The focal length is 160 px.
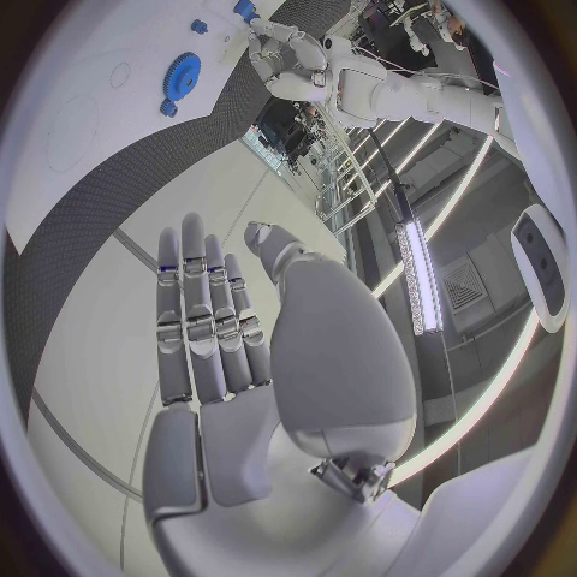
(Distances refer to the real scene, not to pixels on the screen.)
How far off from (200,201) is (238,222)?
0.32 meters

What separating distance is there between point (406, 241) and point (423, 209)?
2812 millimetres

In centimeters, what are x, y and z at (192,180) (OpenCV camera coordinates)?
(-64.2, -61.1, 96.1)

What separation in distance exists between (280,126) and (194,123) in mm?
1604

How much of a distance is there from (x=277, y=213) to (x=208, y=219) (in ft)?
1.80

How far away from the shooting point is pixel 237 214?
115.7 centimetres

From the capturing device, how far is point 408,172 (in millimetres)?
2590

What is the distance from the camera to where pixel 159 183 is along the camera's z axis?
10.55 inches

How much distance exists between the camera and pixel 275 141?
1.54 m

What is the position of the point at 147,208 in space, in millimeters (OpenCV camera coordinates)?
(-895, -420, 803)

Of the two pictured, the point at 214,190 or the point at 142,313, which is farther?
the point at 214,190

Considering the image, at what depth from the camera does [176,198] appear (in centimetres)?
91.5

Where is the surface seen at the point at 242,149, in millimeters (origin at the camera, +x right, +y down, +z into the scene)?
(-329, -890, 1106)

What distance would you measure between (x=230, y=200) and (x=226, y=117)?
826 mm

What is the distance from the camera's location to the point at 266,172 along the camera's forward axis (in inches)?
47.84

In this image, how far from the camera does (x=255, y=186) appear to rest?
119.5 cm

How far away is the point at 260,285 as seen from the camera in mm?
1287

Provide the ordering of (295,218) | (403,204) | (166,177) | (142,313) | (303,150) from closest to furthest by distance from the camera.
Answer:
(166,177) < (403,204) < (142,313) < (295,218) < (303,150)

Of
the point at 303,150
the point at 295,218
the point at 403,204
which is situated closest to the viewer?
the point at 403,204

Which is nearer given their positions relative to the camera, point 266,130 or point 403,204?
point 403,204

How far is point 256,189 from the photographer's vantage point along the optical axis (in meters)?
1.20

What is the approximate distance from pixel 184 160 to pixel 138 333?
2.886 ft

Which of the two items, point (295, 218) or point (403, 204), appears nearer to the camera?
point (403, 204)
